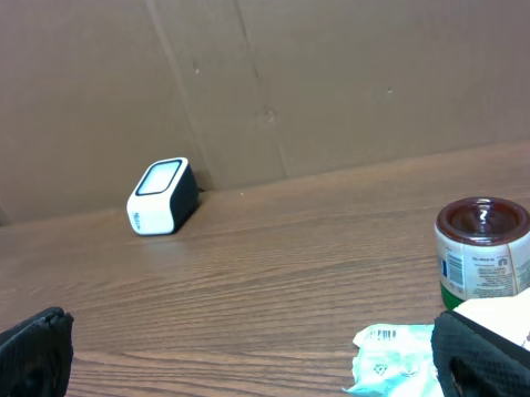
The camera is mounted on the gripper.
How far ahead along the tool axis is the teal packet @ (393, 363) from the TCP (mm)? 103
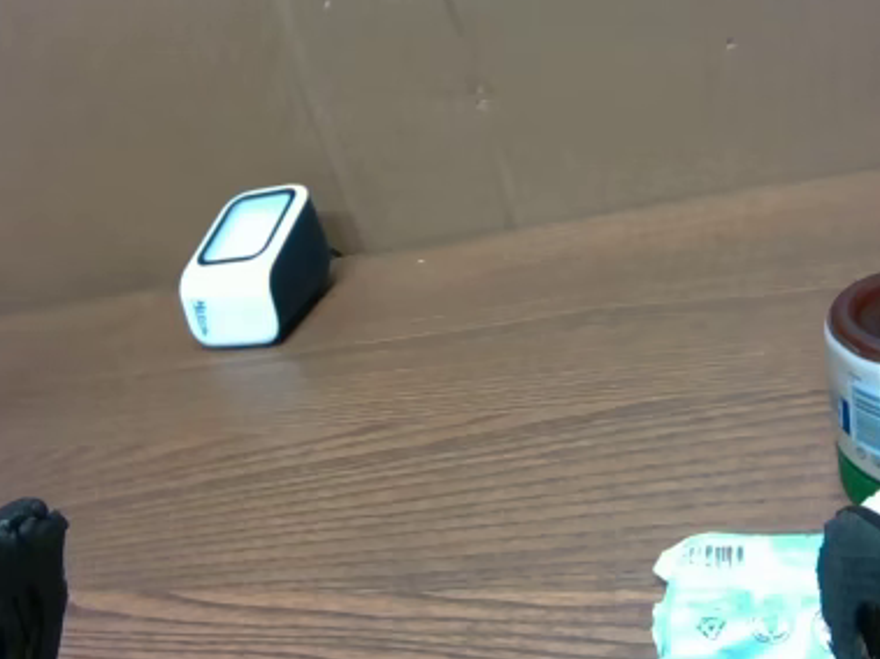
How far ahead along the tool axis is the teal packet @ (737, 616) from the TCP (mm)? 101
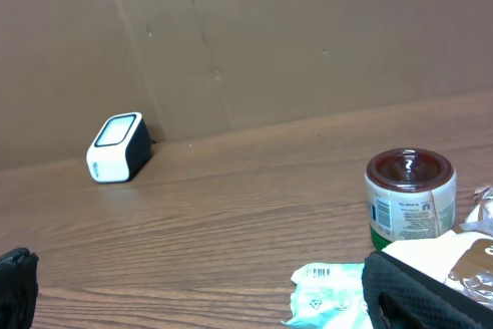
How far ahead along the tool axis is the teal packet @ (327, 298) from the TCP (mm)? 103
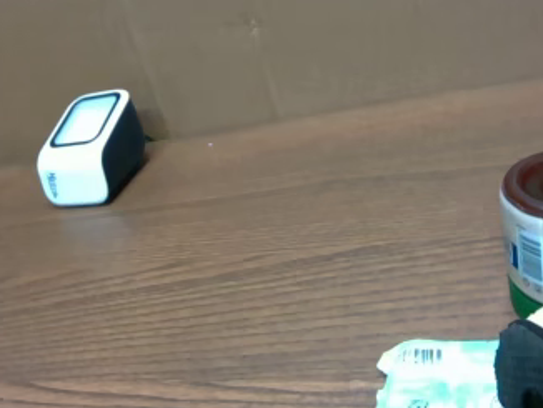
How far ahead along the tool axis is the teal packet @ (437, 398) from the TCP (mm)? 102
